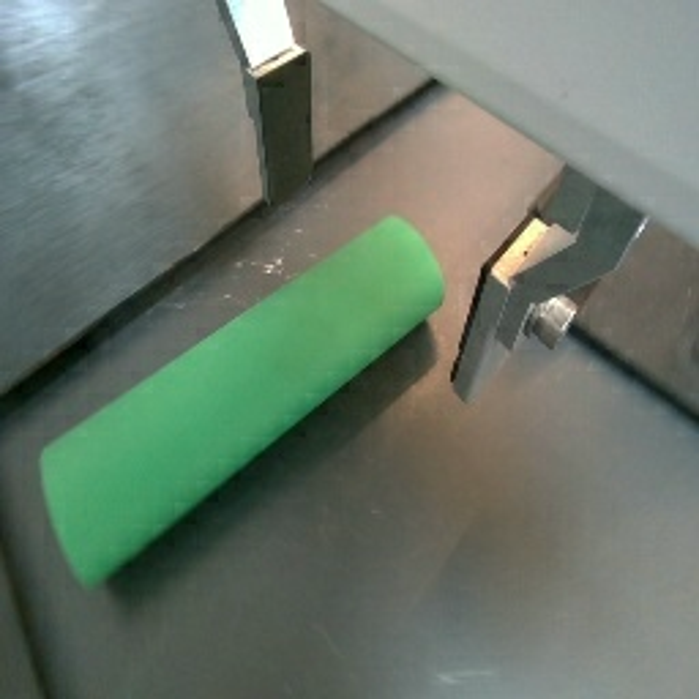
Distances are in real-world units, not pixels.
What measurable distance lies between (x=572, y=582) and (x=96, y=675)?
0.149m

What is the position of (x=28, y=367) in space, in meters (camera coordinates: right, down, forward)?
(-0.132, 0.005, 0.179)

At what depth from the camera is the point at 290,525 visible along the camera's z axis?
149 millimetres

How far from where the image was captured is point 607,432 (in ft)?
0.528

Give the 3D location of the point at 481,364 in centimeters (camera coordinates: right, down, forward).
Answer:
(4.0, 0.3, 12.2)

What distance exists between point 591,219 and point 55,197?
20.6 centimetres

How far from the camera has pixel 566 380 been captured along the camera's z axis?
0.570 ft

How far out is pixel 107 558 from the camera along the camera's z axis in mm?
129

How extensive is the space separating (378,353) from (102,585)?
11.5 cm

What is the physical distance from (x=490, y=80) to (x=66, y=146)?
19.6 centimetres

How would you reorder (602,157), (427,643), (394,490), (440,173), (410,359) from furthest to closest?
(440,173)
(410,359)
(394,490)
(427,643)
(602,157)

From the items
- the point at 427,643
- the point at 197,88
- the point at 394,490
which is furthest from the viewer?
the point at 197,88

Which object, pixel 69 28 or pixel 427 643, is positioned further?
pixel 69 28

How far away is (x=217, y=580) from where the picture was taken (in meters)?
0.141

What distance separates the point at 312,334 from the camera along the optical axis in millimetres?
156

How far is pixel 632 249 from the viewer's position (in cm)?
19.9

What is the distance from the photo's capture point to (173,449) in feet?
0.447

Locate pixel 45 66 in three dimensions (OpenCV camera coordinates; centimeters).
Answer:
(-13.2, -9.5, 18.9)

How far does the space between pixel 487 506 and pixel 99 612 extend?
132mm

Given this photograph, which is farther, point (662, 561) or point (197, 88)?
point (197, 88)

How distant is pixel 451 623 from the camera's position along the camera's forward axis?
0.430ft

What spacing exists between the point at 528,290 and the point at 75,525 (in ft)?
0.445

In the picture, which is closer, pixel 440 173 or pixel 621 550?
pixel 621 550
